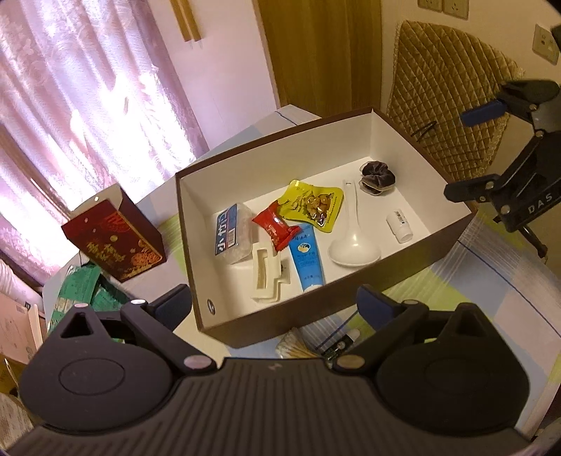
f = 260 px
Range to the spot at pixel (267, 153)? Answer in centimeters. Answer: 39.6 centimeters
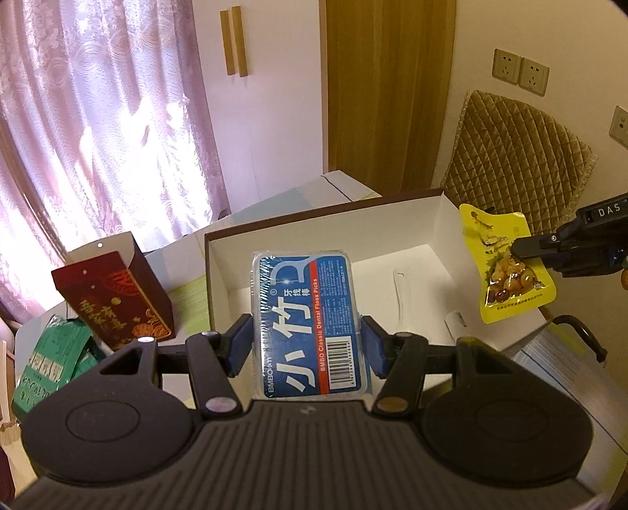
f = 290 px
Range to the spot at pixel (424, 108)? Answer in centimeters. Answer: 72.4 centimeters
